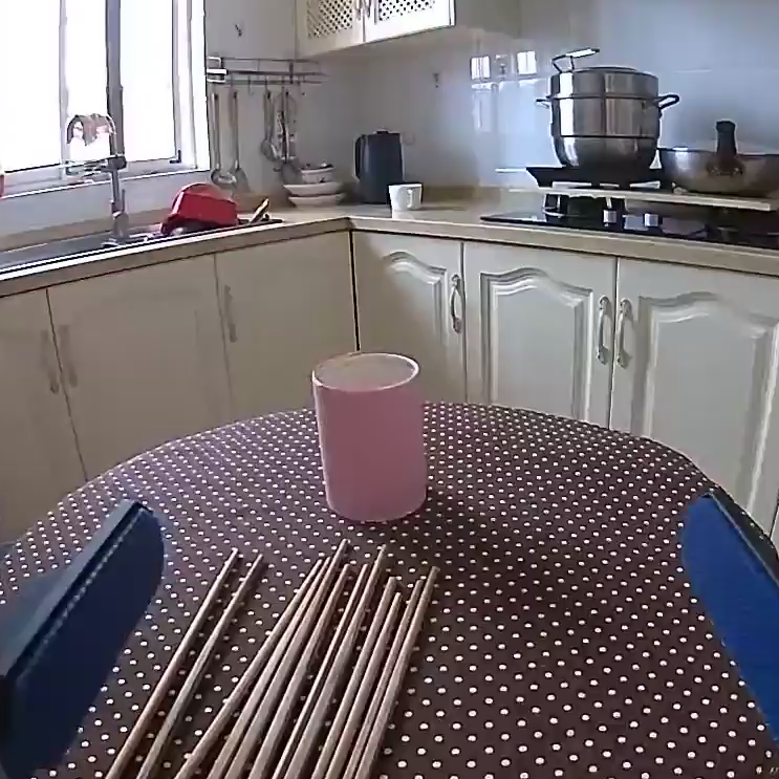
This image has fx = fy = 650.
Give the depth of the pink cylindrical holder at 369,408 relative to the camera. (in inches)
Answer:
18.0 in from the camera.
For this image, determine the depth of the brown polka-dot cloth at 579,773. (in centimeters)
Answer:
24.5 cm.
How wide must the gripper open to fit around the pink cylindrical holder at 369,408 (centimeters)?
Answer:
roughly 7.8 cm
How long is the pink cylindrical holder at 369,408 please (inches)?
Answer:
Somewhere around 5.3 in.
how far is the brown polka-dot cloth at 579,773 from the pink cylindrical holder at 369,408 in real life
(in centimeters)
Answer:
I'd say 28.5 cm.
